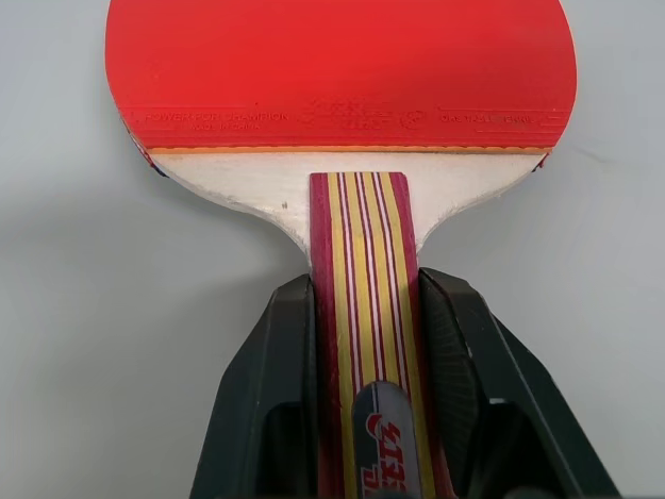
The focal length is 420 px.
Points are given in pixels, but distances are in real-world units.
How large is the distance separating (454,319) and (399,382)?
0.68 inches

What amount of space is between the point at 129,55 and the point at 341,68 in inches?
2.08

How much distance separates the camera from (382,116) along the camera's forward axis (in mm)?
106

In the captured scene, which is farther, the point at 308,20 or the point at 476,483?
the point at 308,20

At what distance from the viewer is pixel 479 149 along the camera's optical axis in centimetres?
10.8

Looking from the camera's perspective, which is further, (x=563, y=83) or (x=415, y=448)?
(x=563, y=83)

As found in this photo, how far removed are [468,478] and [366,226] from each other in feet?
0.165

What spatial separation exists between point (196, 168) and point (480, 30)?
0.283 ft

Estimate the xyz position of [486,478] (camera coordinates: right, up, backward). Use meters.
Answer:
(0.023, -0.035, -0.063)

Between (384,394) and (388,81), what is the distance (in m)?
0.077

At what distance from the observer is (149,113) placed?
0.327ft

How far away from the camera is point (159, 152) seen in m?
0.098

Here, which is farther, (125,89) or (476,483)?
(125,89)

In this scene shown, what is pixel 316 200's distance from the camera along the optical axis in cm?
9.6

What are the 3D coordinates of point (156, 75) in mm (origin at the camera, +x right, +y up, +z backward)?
(-43, 43, -102)

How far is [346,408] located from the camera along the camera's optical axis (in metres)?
0.075

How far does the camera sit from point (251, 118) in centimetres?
10.2

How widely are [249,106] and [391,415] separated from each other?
77 mm

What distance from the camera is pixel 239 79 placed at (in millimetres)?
104

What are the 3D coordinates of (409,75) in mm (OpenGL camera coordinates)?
(20, 46, -110)

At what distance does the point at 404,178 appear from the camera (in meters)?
0.102
